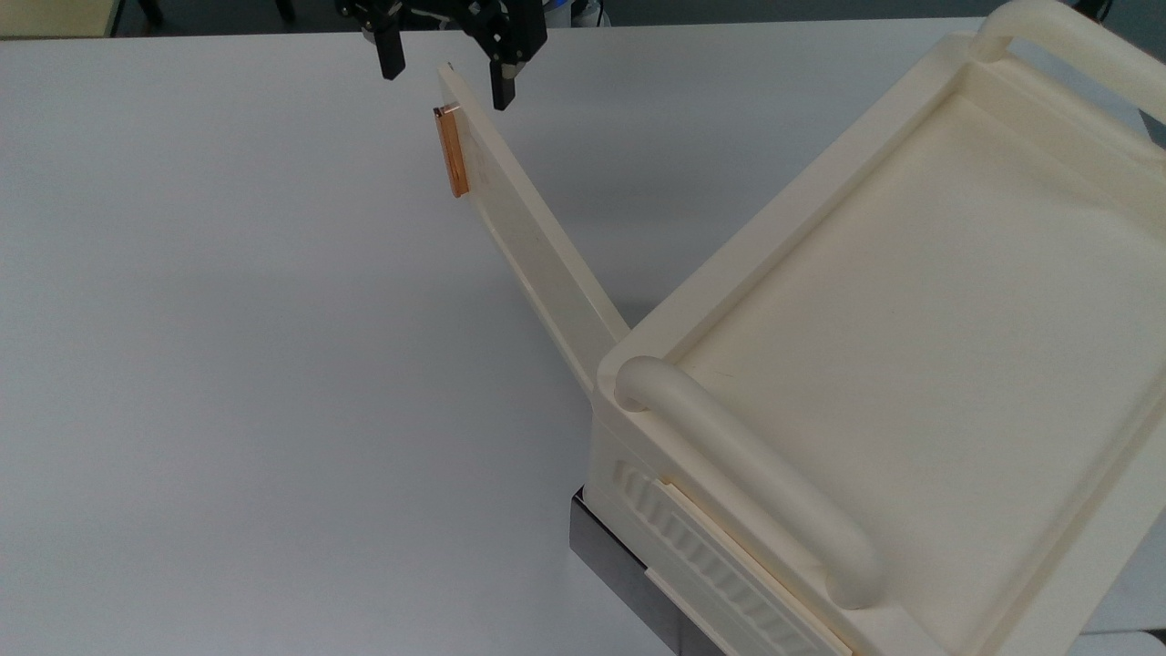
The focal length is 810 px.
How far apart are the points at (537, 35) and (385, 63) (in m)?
0.125
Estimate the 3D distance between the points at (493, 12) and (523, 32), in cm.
3.6
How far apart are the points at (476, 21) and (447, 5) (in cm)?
2.1
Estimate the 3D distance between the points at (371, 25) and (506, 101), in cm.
10.8
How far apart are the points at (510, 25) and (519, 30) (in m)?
0.007
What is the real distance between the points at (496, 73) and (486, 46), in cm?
2.0
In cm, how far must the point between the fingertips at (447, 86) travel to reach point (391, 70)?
4.4
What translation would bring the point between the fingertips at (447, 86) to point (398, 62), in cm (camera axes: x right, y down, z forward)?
-3.8, -2.0, 0.9
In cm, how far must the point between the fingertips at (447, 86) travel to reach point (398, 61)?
4.5
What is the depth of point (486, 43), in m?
0.539
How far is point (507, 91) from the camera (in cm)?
56.9
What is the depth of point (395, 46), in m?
0.597
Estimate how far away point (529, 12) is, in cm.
52.3
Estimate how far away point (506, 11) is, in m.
0.515
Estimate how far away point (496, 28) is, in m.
0.553
